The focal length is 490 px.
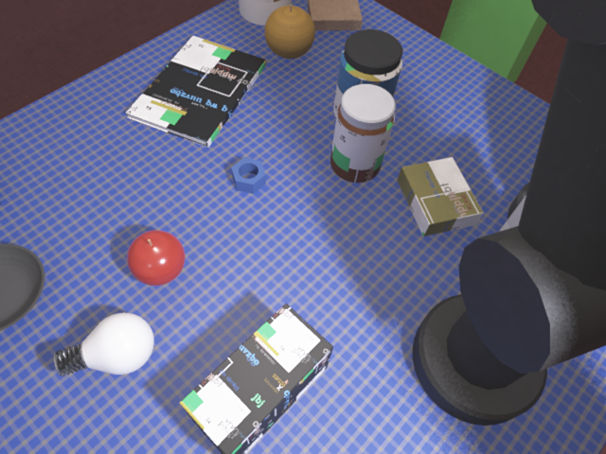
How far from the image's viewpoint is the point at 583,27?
221mm

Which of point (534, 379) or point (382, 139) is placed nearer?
point (534, 379)

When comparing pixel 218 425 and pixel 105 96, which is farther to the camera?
pixel 105 96

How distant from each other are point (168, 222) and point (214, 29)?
368mm

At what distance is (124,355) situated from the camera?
1.489ft

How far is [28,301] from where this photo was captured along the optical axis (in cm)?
52.2

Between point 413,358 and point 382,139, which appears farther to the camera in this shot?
point 382,139

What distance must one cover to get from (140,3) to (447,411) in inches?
78.79

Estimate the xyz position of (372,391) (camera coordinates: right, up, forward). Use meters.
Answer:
(0.070, -0.166, 0.497)

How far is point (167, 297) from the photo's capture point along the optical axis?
53.9 cm

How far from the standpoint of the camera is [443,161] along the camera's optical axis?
0.626 metres

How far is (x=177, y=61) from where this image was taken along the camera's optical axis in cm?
72.8

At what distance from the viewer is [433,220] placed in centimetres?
57.6

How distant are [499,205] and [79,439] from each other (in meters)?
0.541

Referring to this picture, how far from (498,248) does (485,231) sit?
0.966ft

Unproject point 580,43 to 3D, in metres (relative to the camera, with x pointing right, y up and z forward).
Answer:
(0.139, 0.092, 0.245)

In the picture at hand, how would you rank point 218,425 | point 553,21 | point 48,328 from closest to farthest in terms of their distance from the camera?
point 553,21
point 218,425
point 48,328

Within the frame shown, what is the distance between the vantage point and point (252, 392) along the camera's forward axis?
16.67 inches

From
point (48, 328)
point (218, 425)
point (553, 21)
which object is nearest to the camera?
point (553, 21)

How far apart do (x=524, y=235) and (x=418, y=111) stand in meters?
0.423

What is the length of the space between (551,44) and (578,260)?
199.8cm

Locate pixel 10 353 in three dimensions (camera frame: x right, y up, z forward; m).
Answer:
(-0.297, -0.128, 0.499)

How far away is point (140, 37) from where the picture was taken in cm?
185.9
